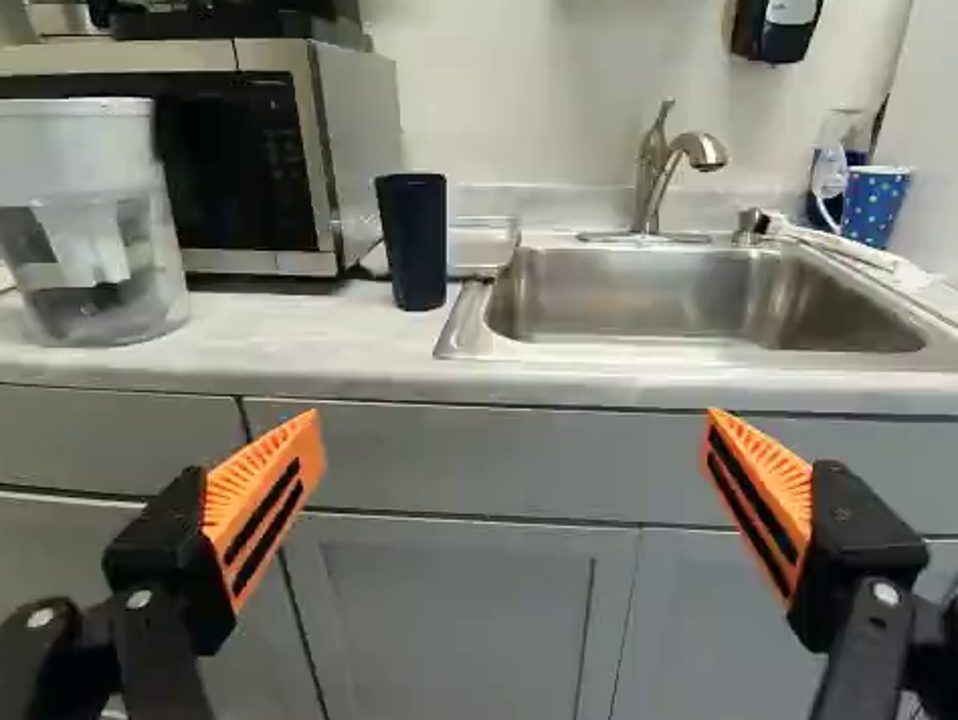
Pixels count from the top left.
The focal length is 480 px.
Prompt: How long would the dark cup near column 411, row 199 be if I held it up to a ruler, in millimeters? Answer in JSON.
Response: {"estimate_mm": 172}

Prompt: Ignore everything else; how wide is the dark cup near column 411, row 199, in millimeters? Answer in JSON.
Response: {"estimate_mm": 76}

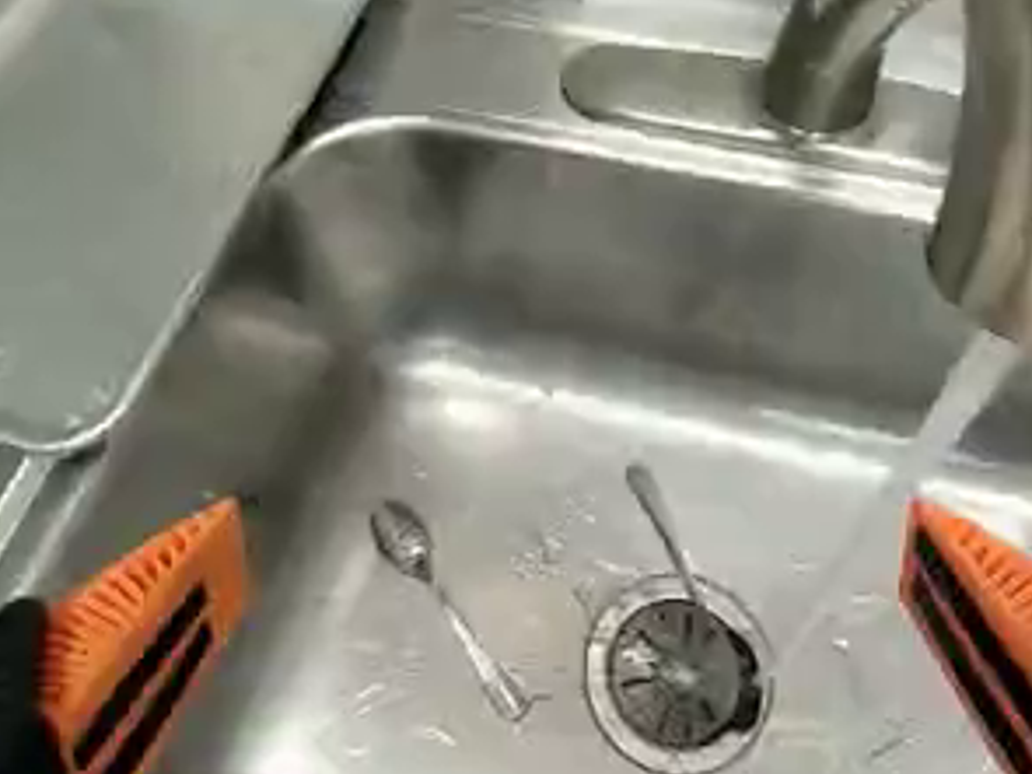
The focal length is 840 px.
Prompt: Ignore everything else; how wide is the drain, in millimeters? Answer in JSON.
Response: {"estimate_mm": 110}

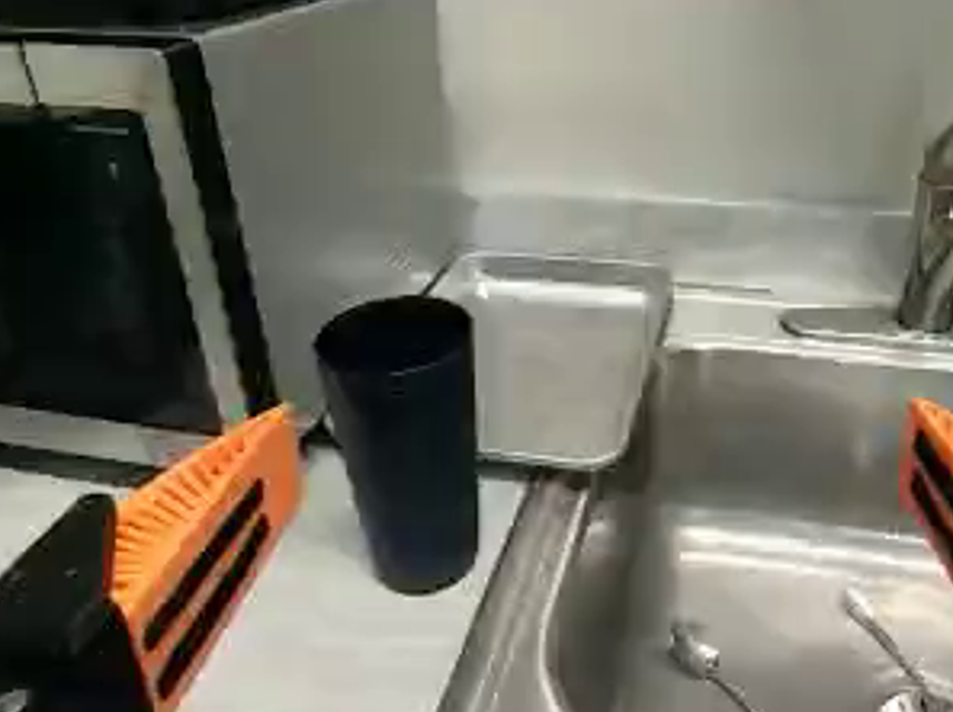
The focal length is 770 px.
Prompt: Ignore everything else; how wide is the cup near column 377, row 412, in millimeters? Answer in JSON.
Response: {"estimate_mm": 76}

